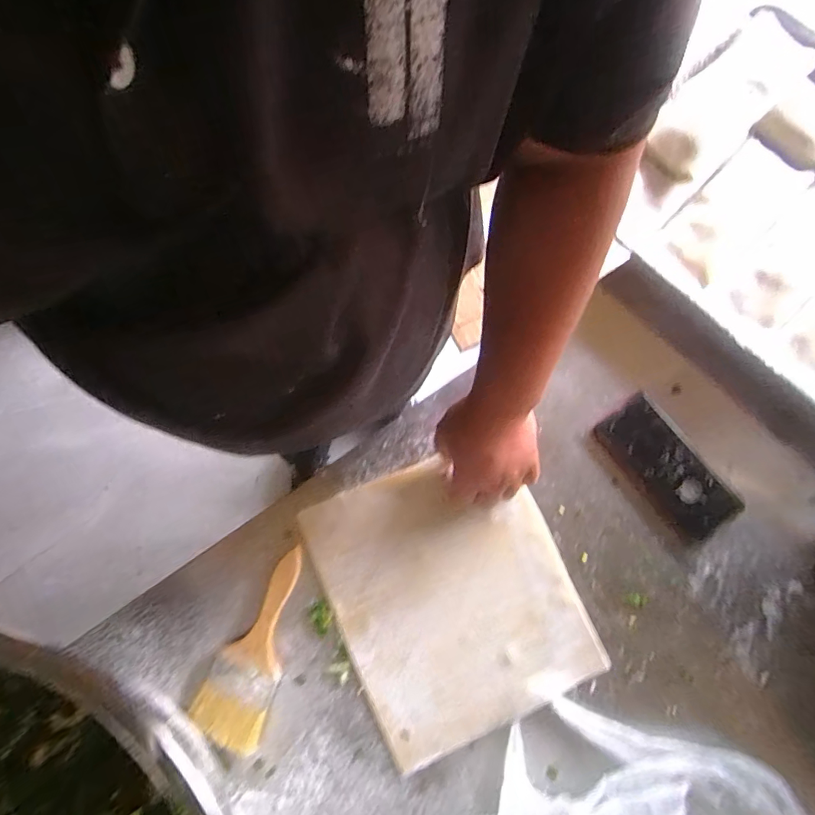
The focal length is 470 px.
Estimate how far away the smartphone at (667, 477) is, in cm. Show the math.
Edge pixels: (611, 413), (718, 528)
Actual span across the view ≈ 17.1 cm
Span in the image = √((718 - 611)² + (528 - 413)²) = 157 px
Distance = focal length × actual span / span in the image = 470 × 17.1 / 157 = 51.2 cm
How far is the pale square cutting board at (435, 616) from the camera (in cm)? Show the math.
Edge pixels: (392, 473), (507, 723)
Actual span across the view ≈ 29.1 cm
Span in the image = √((507 - 392)² + (723 - 473)²) = 275 px
Distance = focal length × actual span / span in the image = 470 × 29.1 / 275 = 49.7 cm
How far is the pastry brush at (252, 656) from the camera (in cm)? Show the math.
Edge pixels: (301, 547), (206, 738)
Actual span across the view ≈ 22.1 cm
Span in the image = √((301 - 206)² + (738 - 547)²) = 213 px
Distance = focal length × actual span / span in the image = 470 × 22.1 / 213 = 48.8 cm
